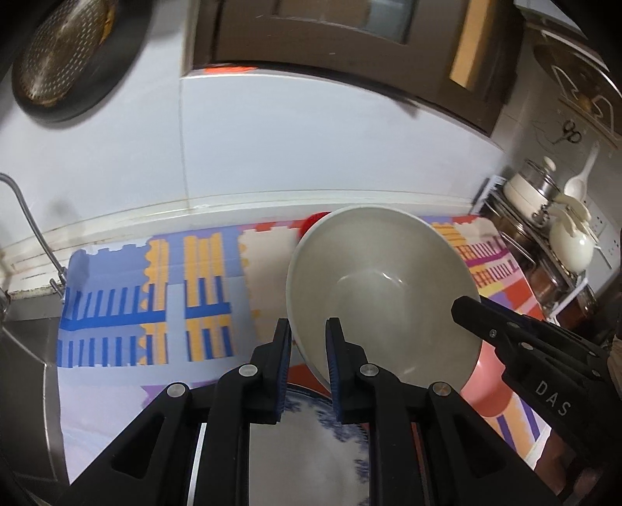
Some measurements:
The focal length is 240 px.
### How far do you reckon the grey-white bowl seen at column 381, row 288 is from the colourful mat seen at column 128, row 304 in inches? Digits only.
12.0

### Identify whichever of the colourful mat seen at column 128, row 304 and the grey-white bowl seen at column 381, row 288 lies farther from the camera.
colourful mat

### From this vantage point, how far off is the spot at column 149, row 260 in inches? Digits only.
11.6

